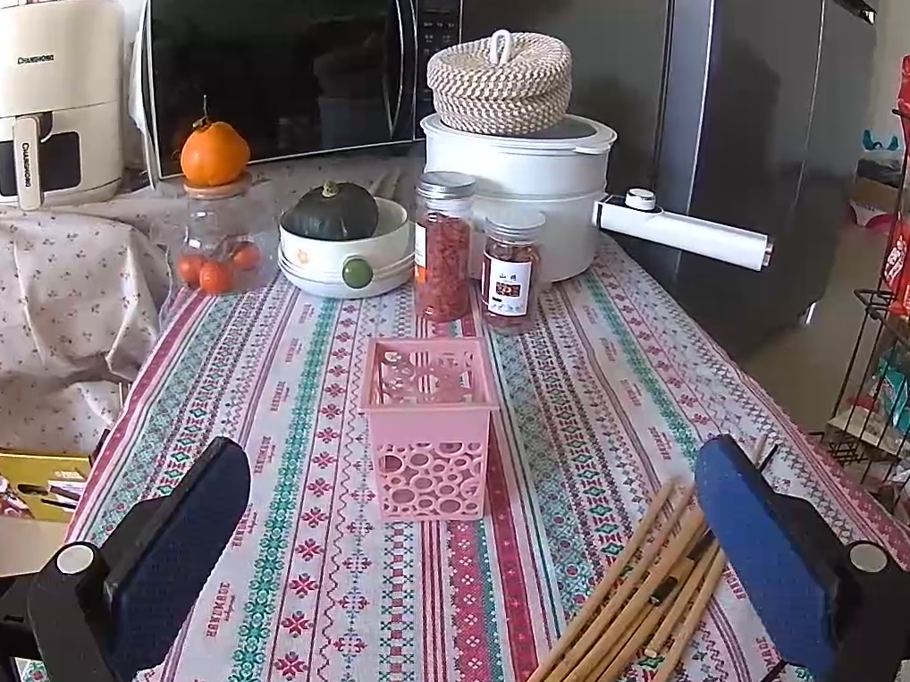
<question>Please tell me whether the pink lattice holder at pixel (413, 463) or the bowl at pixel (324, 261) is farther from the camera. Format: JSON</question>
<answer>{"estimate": "bowl"}</answer>
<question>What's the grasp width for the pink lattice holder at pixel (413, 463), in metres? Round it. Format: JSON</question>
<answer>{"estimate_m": 0.07}</answer>
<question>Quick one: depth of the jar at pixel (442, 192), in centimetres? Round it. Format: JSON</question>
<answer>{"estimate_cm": 53}</answer>
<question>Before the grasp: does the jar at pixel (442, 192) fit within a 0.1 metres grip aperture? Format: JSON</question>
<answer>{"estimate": true}</answer>
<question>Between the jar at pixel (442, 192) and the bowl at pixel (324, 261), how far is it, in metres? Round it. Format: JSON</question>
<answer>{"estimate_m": 0.15}</answer>
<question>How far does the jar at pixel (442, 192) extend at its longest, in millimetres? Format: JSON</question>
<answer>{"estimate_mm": 157}</answer>
